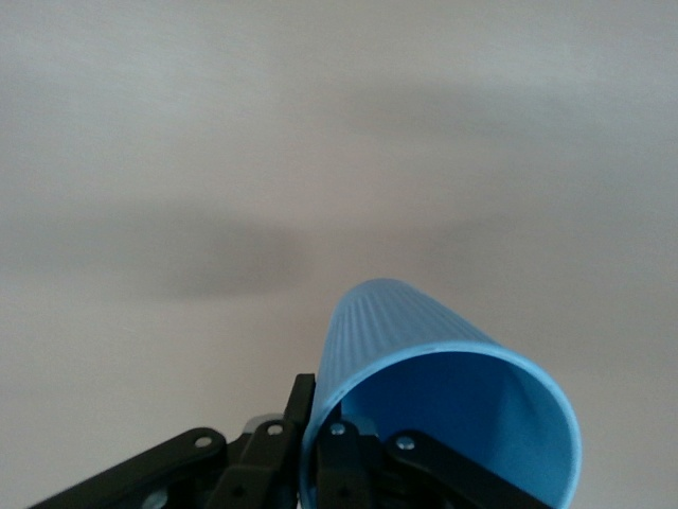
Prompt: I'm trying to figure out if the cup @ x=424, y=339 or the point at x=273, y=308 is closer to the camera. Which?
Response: cup @ x=424, y=339

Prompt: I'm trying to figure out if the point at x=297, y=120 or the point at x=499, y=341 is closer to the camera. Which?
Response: point at x=297, y=120

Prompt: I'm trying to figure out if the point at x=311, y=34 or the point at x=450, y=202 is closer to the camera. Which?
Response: point at x=311, y=34

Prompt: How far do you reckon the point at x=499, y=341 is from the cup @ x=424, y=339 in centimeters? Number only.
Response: 27.2

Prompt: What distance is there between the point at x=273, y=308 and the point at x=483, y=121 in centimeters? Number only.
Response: 22.0

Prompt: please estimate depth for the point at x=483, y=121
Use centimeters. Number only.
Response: 30.1

